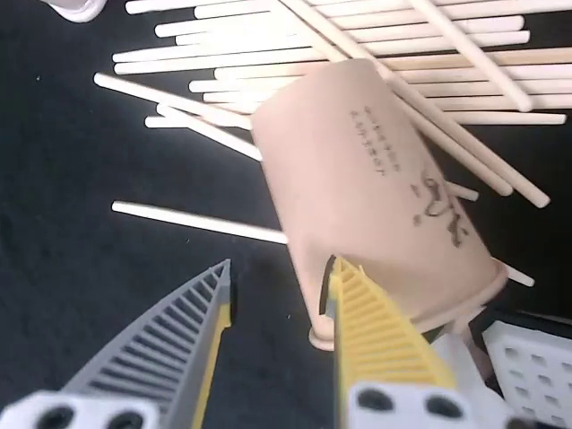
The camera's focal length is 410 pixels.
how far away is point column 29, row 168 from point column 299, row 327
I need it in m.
A string stretched from point column 299, row 327 to point column 29, row 168 would measure 0.199 m.
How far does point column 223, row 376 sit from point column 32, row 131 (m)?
Between point column 32, row 131 and point column 223, row 376, the distance is 0.192 m.
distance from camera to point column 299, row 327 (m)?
Point column 299, row 327 appears at a camera distance of 0.214 m.
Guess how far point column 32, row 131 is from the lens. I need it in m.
From the lens, point column 32, row 131 is about 0.255 m away.
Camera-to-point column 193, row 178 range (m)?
The estimated depth of point column 193, row 178 from the camera is 0.224 m.
